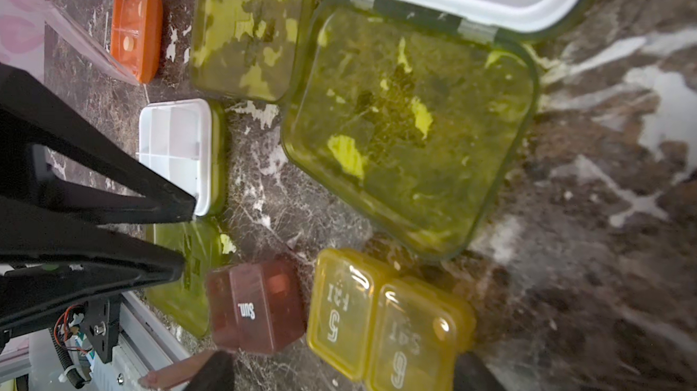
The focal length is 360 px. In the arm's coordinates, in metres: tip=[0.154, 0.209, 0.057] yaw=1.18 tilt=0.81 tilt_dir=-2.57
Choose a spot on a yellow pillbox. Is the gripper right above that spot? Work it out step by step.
Yellow pillbox: pixel (387, 336)
Spot straight below the gripper: (397, 332)
Error right in the image ≈ -0.004 m
Error up in the image ≈ -0.003 m
Image right, in the arm's axes = (cos(yaw), sin(yaw)) = (cos(1.18), sin(1.18)) = (0.381, 0.925)
Image up, in the arm's axes = (-sin(yaw), cos(yaw)) = (-0.925, 0.381)
Move = error right * image right + error up * image up = -0.004 * (0.381, 0.925) + (-0.003) * (-0.925, 0.381) = (0.001, -0.005) m
Target = tip + move = (0.154, 0.209) + (0.001, -0.005) = (0.155, 0.204) m
Length of the move = sqrt(0.001^2 + (-0.005)^2) = 0.005 m
Lined up (within 0.02 m)? 0.005 < 0.02, so yes
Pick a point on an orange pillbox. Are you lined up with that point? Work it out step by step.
Orange pillbox: pixel (134, 30)
Spot straight below the gripper: (397, 332)
Error right in the image ≈ -0.236 m
Error up in the image ≈ 0.141 m
Image right, in the arm's axes = (cos(yaw), sin(yaw)) = (cos(1.18), sin(1.18)) = (0.381, 0.925)
Image up, in the arm's axes = (-sin(yaw), cos(yaw)) = (-0.925, 0.381)
Move = error right * image right + error up * image up = -0.236 * (0.381, 0.925) + 0.141 * (-0.925, 0.381) = (-0.220, -0.165) m
Target = tip + move = (0.154, 0.209) + (-0.220, -0.165) = (-0.066, 0.044) m
Length of the move = sqrt((-0.220)^2 + (-0.165)^2) = 0.275 m
Lined up (within 0.02 m)? 0.275 >= 0.02, so no
